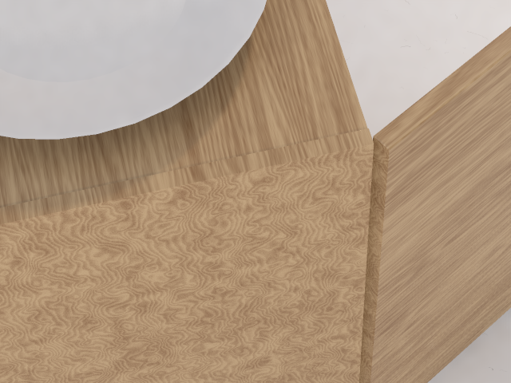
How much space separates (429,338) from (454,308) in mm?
36

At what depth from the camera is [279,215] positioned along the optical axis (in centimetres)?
80.7

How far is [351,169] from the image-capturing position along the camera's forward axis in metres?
0.779

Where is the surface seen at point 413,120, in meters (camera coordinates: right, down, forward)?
(0.097, -0.043, 0.767)

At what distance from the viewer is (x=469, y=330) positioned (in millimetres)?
1204

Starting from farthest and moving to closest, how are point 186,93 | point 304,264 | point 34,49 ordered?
point 304,264 → point 34,49 → point 186,93

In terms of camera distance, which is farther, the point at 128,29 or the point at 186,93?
the point at 128,29

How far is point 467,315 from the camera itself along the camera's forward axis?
3.800ft

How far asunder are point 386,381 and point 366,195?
34.7 centimetres

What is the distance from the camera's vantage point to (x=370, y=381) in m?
1.076

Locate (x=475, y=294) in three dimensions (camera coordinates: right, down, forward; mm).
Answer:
(199, 94, 1129)

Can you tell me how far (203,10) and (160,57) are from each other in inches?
1.74

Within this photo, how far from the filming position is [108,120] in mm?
752

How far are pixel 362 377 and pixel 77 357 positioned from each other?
0.922ft

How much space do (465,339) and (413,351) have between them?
0.408 ft

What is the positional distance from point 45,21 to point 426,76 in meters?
0.686

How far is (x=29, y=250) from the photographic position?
0.776 metres

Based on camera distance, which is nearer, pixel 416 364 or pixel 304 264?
pixel 304 264

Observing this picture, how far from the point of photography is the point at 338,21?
1.462 m

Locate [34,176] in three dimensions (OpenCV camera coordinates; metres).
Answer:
(-0.134, -0.009, 0.759)

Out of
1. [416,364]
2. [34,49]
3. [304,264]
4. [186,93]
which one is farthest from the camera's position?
[416,364]

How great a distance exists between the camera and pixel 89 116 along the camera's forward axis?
759 mm
